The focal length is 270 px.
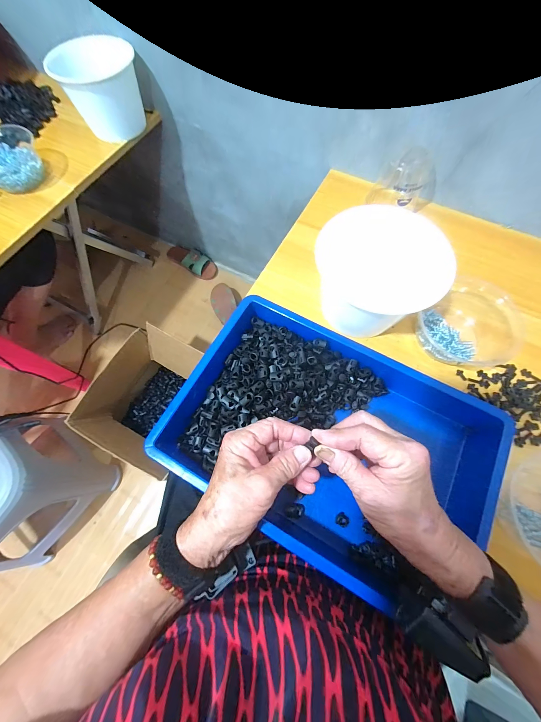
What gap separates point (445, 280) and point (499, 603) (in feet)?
1.008

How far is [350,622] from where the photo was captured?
0.253 metres

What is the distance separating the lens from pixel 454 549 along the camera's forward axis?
21.4 centimetres

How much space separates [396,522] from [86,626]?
257mm

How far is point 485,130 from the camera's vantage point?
0.416 m

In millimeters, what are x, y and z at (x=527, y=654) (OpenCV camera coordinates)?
(185, 212, 194)

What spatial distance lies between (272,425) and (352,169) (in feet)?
1.843

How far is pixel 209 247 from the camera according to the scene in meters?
1.023

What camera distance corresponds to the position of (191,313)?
1.030 m

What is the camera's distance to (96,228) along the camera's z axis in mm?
1130

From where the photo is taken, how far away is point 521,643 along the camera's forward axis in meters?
0.196

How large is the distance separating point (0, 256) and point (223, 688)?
0.701m

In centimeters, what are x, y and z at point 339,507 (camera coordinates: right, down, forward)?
(8.5, 18.1, 33.3)

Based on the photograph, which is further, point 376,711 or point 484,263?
point 484,263

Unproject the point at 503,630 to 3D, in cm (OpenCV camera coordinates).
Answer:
(17.2, 19.9, 19.9)

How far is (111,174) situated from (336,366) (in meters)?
1.064

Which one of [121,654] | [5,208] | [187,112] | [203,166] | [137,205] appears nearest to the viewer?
[121,654]

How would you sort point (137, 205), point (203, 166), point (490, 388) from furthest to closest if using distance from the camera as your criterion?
point (137, 205) > point (203, 166) > point (490, 388)

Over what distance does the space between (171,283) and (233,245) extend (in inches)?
12.72

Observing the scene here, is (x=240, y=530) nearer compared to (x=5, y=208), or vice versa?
(x=240, y=530)

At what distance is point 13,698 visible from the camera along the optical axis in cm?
18.9

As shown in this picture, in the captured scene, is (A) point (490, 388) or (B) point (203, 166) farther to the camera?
(B) point (203, 166)

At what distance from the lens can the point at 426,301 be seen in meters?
0.332
